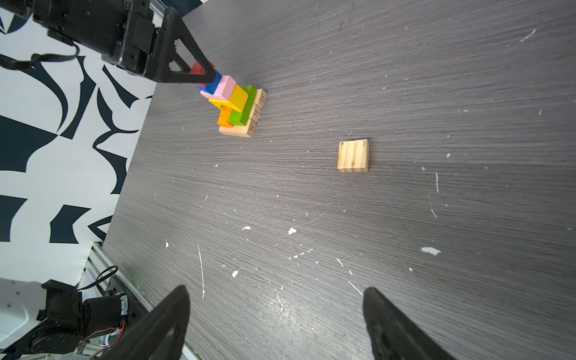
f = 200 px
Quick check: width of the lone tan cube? About 30 millimetres
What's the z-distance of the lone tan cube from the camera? About 210 millimetres
